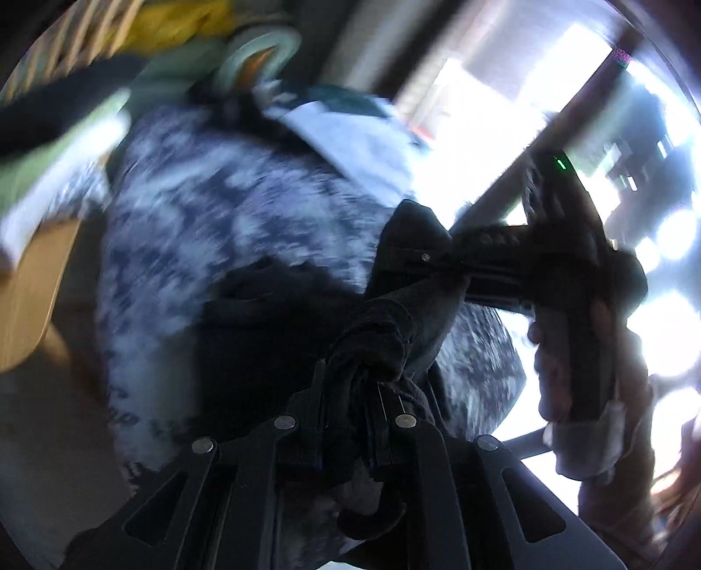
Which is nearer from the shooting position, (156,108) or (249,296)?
(249,296)

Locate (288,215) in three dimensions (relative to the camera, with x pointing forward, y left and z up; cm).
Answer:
(33.0, 7.3, 10.7)

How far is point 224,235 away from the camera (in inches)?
10.45

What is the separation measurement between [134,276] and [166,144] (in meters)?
0.261

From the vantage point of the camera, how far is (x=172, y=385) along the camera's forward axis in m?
0.166

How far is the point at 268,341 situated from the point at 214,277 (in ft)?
0.268

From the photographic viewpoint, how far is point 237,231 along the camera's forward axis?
27.7 centimetres

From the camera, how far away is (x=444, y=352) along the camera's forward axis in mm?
318

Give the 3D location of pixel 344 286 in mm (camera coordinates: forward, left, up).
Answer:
(294, 1, 14)

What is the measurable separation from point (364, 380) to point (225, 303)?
0.163 metres

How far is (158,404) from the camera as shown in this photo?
0.153m

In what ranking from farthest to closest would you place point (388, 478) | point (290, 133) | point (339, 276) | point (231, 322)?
1. point (290, 133)
2. point (339, 276)
3. point (231, 322)
4. point (388, 478)

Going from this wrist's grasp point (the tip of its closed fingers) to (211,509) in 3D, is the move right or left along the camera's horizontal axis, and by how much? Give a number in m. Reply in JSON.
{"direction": "left", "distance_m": 0.034}

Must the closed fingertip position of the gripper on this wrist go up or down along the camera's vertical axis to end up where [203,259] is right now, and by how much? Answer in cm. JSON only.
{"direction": "up", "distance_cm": 7.3}

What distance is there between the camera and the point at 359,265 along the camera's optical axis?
33.3 centimetres

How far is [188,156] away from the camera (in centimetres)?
30.5

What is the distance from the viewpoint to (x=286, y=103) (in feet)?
1.332

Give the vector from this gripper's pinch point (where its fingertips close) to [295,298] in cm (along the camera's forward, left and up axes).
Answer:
(12.1, 4.7, 3.5)

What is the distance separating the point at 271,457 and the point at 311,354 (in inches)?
6.68

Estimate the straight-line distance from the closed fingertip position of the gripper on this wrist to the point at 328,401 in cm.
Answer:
3.8

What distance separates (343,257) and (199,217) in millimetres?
181

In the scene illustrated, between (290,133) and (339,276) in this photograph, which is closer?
(339,276)

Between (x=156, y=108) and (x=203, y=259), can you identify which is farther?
(x=156, y=108)

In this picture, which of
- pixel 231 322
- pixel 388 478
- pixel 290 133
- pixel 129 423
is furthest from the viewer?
pixel 290 133

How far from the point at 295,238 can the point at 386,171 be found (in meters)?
0.296

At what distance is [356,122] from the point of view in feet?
1.518

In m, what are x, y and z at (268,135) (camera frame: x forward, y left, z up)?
(0.419, 0.142, 0.305)
